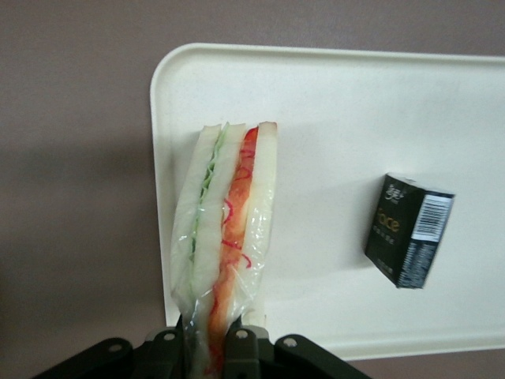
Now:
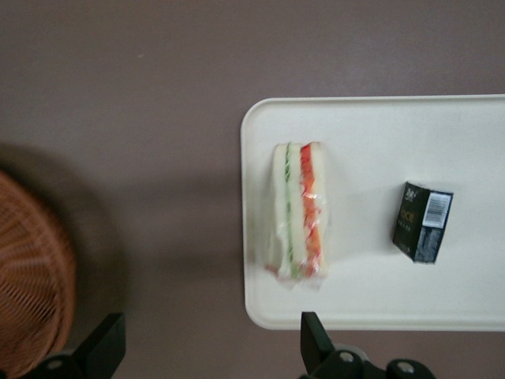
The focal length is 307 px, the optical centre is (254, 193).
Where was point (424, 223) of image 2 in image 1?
[414, 236]
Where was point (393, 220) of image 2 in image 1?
[366, 225]
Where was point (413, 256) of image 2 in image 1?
[396, 278]
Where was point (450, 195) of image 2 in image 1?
[451, 197]
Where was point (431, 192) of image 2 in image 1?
[426, 193]
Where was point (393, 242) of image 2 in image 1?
[366, 253]
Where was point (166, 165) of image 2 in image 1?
[32, 144]
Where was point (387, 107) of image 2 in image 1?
[366, 68]
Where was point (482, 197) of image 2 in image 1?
[475, 194]
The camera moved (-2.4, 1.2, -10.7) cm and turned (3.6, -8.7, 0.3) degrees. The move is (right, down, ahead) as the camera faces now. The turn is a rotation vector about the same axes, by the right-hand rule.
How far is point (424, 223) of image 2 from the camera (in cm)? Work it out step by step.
Same point in image 1: (414, 236)
Lens distortion: small
Corrected for the turn = (414, 236) rotated by (-3.6, 8.7, -0.3) degrees = (482, 260)
Shift in x = 482 - 424 = 58 px
Pixels from centre = 482 - 254 = 228 px
Depth = (focal length * move right - pixels from centre * move ahead) / shift = (307 * (-2.4) - 228 * (-10.7)) / 58 = (-736.8 - (-2439.6)) / 58 = 1702.8 / 58 = 29.4 cm
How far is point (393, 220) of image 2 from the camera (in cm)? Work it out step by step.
Same point in image 1: (366, 225)
Lens distortion: small
Corrected for the turn = (366, 225) rotated by (-3.6, 8.7, -0.3) degrees = (424, 247)
Shift in x = 424 - 393 = 31 px
Pixels from centre = 424 - 254 = 170 px
Depth = (focal length * move right - pixels from centre * move ahead) / shift = (307 * (-2.4) - 170 * (-10.7)) / 31 = (-736.8 - (-1819)) / 31 = 1082.2 / 31 = 34.9 cm
